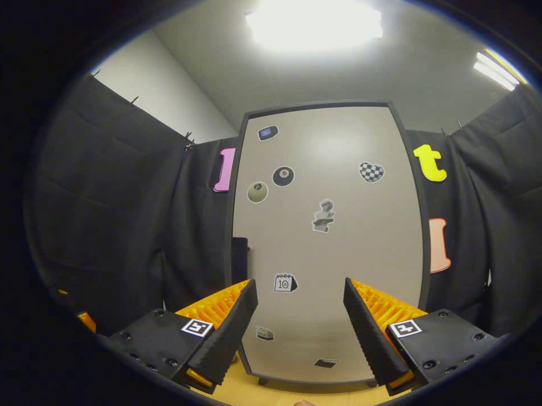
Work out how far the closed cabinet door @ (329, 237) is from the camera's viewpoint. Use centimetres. Around 28.6 centimetres
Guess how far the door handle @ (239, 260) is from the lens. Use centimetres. Around 30.9 centimetres
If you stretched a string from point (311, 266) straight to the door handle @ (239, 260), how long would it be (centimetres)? Around 13.0 centimetres
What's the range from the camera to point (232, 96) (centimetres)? Around 200.6 centimetres
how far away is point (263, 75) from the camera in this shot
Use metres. Around 1.604 metres
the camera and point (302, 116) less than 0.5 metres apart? Yep
